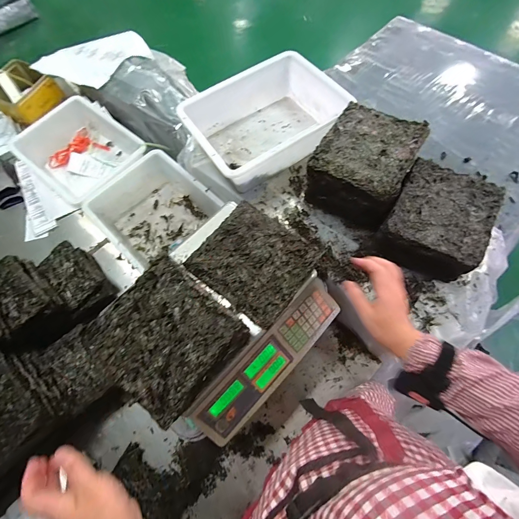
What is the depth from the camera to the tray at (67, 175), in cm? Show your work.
Opposite edges: (42, 181), (116, 120)
Real size across the view ≈ 31.1 cm
Size in the image = √((116 - 42)² + (181 - 120)²) = 96 px
Focal length ≈ 290 px
Distance = focal length · real size / size in the image = 290 · 31.1 / 96 = 93.9 cm
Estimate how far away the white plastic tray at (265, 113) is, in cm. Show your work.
Opposite edges: (203, 151), (335, 81)
Real size across the view ≈ 38.5 cm
Size in the image = √((335 - 203)² + (151 - 81)²) = 149 px
Distance = focal length · real size / size in the image = 290 · 38.5 / 149 = 74.9 cm
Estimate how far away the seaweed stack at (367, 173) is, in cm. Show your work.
Opposite edges: (384, 113), (334, 215)
Real size across the view ≈ 25.3 cm
Size in the image = √((384 - 334)² + (215 - 113)²) = 114 px
Distance = focal length · real size / size in the image = 290 · 25.3 / 114 = 64.4 cm
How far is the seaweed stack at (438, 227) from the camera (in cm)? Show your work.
Opposite edges: (453, 170), (415, 271)
Real size across the view ≈ 22.6 cm
Size in the image = √((453 - 415)² + (271 - 170)²) = 108 px
Distance = focal length · real size / size in the image = 290 · 22.6 / 108 = 60.7 cm
